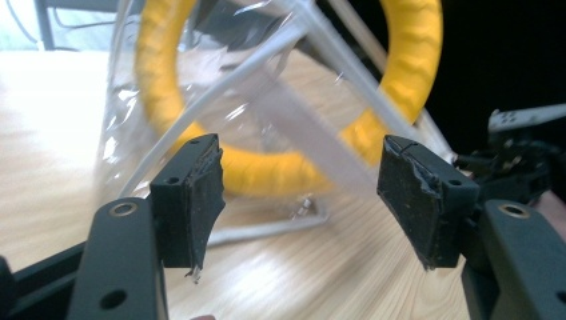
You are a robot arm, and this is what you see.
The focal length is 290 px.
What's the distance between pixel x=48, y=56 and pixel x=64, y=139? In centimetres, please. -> 16.8 centimetres
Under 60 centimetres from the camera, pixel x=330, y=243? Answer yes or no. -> yes
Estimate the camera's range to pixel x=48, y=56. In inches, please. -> 14.3 inches
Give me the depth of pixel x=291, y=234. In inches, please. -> 10.7 inches
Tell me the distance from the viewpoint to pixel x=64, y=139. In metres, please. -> 0.273 metres
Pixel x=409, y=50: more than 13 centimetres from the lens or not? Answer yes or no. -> yes
